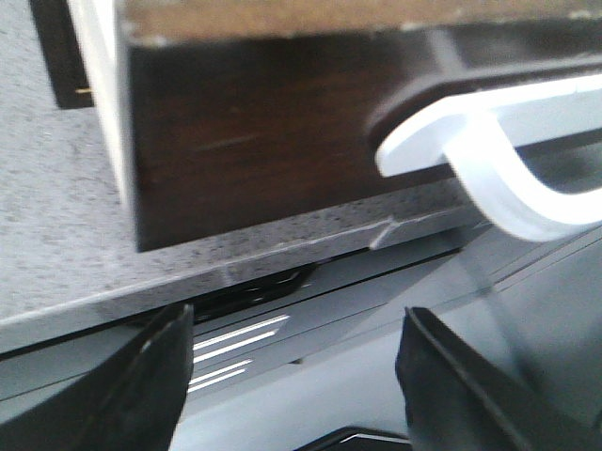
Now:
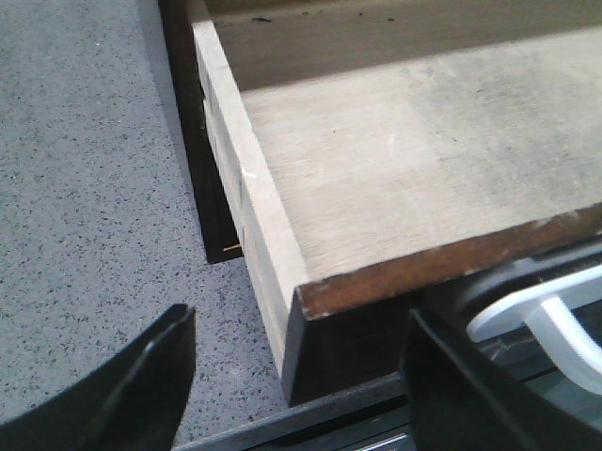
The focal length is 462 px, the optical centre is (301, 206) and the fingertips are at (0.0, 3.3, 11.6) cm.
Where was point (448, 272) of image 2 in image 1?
[378, 19]
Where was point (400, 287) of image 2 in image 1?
[303, 27]
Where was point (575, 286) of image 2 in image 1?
[515, 104]
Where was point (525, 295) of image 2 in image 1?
[454, 107]
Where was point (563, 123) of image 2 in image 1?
out of view
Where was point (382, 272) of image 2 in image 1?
[276, 1]
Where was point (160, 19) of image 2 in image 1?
out of view
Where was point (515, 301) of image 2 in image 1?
[442, 114]
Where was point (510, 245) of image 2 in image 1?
[465, 4]
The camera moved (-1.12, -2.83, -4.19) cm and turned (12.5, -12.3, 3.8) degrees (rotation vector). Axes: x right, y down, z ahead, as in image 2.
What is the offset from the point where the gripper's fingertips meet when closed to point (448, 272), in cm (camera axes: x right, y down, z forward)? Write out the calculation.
Same point in image 1: (378, 19)
Lens distortion: small
Without the rotation = (378, 19) rotated by (-12.5, 12.3, -3.8) degrees = (468, 114)
Parallax in y = 114 − 272 = -158 px
Pixels from centre = 114 − 206 = -92 px
Depth = (focal length × move down − pixels from centre × move ahead) ÷ parallax = (462 × (-2.83) − (-92) × (-4.19)) ÷ (-158) = (-1307.46 − 385.48) ÷ (-158) = -1692.94 ÷ (-158) = 10.7 cm
Right of the camera = (x − centre x) × depth ÷ focal length = (448 − 301) × 10.7 ÷ 462 = 3.4 cm
Down from the camera = (y − centre y) × depth ÷ focal length = (272 − 206) × 10.7 ÷ 462 = 1.5 cm
Offset = (right, down, depth) − fingertips = (3.4, 1.5, 10.7) − (0.0, 3.3, 11.6) = (3.4, -1.8, -0.9) cm
Is that point where the fingertips would close? no
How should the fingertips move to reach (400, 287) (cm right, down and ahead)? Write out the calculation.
Same point in image 1: (303, 27)
Lens distortion: small
Without the rotation = (303, 27) rotated by (-12.5, 12.3, -3.8) degrees = (393, 130)
Parallax in y = 130 − 287 = -157 px
Pixels from centre = 130 − 206 = -76 px
Depth = (focal length × move down − pixels from centre × move ahead) ÷ parallax = (462 × (-2.83) − (-76) × (-4.19)) ÷ (-157) = (-1307.46 − 318.44) ÷ (-157) = -1625.9 ÷ (-157) = 10.4 cm
Right of the camera = (x − centre x) × depth ÷ focal length = (400 − 301) × 10.4 ÷ 462 = 2.2 cm
Down from the camera = (y − centre y) × depth ÷ focal length = (287 − 206) × 10.4 ÷ 462 = 1.8 cm
Offset = (right, down, depth) − fingertips = (2.2, 1.8, 10.4) − (0.0, 3.3, 11.6) = (2.2, -1.5, -1.2) cm
Is that point where the fingertips would close? no
